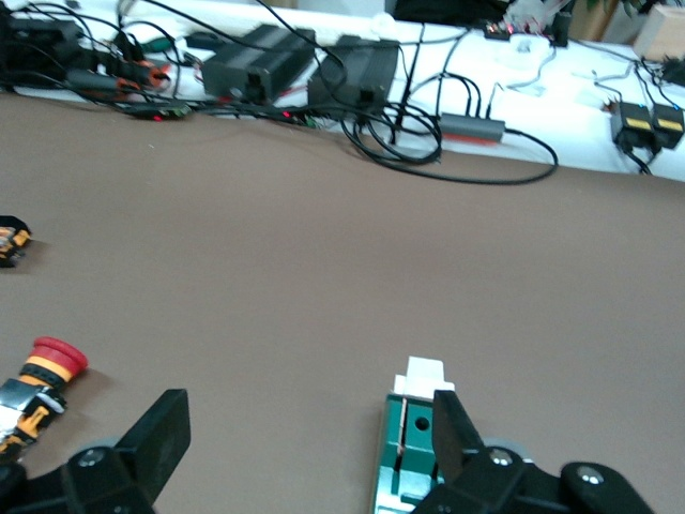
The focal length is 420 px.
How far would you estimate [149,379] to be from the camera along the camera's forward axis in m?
0.31

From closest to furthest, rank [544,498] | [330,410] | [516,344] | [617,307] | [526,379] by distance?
1. [544,498]
2. [330,410]
3. [526,379]
4. [516,344]
5. [617,307]

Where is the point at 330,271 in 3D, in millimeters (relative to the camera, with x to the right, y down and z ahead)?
(-15, 9, 402)

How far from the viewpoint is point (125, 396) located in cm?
30.0

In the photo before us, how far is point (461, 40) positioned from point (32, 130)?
91.6 cm

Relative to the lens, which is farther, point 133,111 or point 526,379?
point 133,111

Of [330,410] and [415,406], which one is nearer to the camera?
[415,406]

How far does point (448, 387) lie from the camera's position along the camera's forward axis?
262 mm

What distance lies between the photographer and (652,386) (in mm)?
327

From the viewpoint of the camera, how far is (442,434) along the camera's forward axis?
0.439 ft

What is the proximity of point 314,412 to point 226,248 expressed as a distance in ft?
0.65

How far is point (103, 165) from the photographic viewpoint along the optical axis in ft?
1.70

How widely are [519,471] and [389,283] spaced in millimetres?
295

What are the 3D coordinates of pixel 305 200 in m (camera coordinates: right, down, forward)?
(-0.046, -0.071, 0.482)

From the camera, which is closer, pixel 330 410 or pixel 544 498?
pixel 544 498

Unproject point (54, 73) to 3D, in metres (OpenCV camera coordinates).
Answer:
(-0.492, -0.318, 0.694)

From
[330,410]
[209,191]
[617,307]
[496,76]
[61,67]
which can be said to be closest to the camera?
[330,410]

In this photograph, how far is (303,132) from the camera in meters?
0.60

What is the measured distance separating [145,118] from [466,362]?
1.863ft

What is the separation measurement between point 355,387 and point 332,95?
45.3 cm

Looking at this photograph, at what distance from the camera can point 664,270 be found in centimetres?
42.5

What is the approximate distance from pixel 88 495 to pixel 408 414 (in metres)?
0.19

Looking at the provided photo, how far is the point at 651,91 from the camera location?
811 millimetres
